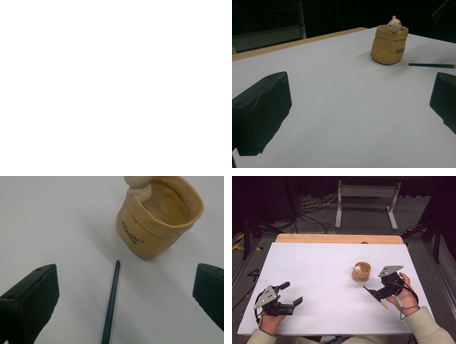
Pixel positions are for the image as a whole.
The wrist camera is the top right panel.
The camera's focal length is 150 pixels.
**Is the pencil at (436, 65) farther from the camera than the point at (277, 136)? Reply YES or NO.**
YES.

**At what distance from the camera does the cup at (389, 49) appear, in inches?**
~13.6 in.

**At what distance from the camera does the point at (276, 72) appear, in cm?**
~32.2 cm.

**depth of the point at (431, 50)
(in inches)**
~18.2 in.

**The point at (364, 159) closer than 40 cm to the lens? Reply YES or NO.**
YES.

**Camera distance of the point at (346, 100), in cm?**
~25.0 cm.

